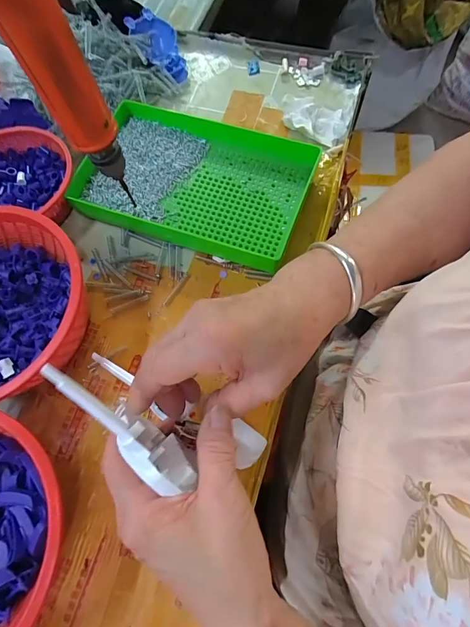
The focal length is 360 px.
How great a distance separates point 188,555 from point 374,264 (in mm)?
213

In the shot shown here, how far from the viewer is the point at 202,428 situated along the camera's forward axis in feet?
0.733

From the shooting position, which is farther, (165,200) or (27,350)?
(165,200)

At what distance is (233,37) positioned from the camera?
481 millimetres

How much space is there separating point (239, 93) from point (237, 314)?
1.256ft

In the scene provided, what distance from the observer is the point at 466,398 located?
18.1 cm

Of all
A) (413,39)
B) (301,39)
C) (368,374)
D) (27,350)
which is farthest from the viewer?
(301,39)

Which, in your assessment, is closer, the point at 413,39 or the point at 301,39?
the point at 413,39

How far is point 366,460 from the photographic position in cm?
24.2

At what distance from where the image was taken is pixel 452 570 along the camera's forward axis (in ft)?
0.526

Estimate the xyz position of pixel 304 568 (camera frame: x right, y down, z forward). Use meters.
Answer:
(0.056, 0.207, 0.291)

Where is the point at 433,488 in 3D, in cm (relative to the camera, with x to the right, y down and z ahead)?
(10.2, 9.0, 18.4)

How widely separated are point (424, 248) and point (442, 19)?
105.3 cm

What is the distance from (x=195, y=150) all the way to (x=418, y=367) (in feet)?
1.113

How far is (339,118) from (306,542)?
448 mm

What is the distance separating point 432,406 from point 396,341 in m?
0.058

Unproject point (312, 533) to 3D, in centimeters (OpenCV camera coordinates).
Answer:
(6.2, 17.7, 28.8)

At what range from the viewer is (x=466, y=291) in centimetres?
19.9

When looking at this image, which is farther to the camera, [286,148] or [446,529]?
[286,148]

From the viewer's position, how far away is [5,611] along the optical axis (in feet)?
0.829

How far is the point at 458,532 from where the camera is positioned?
16.4 cm

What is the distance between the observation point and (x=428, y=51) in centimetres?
111.5

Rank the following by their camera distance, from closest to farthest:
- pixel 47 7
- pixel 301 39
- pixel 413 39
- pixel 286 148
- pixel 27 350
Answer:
pixel 47 7 → pixel 27 350 → pixel 286 148 → pixel 413 39 → pixel 301 39
